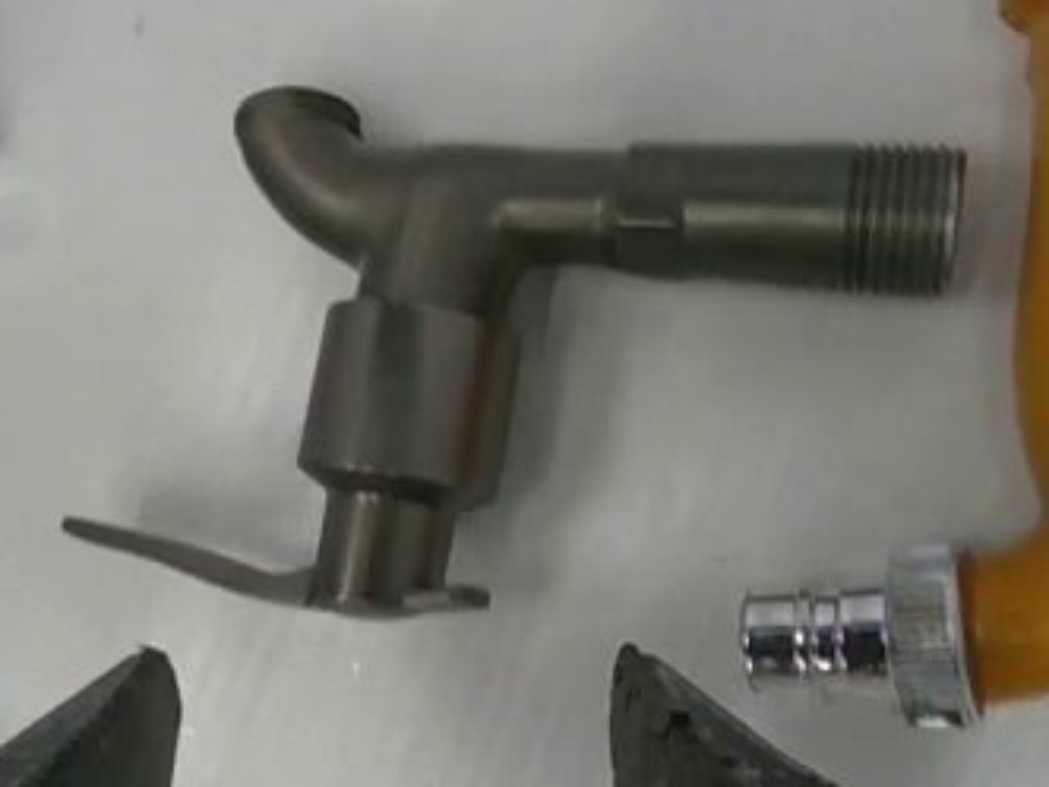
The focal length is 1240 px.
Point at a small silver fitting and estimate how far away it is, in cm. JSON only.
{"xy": [889, 640], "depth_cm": 15.2}
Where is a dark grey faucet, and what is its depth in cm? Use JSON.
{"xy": [440, 225], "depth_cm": 17.3}
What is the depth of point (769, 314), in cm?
17.3
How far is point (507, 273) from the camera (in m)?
0.174
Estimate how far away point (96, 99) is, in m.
0.220
